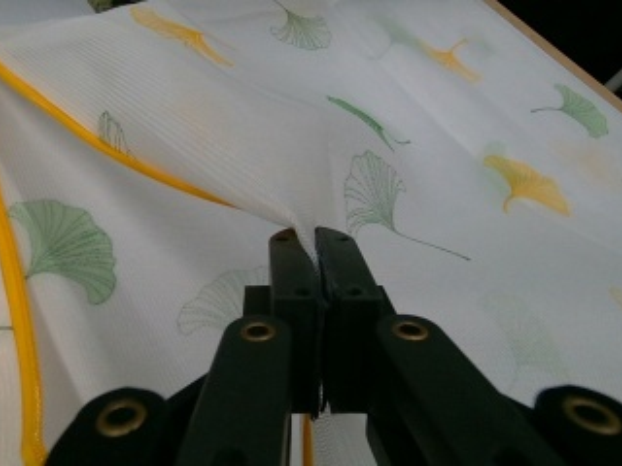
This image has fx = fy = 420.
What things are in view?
A leaf-printed white fabric with yellow-orange edging and a black gripper are in view.
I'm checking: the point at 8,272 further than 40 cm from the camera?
No
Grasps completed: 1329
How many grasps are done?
1329 grasps have been completed.
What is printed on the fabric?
Leaves
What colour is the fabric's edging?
Yellow-orange
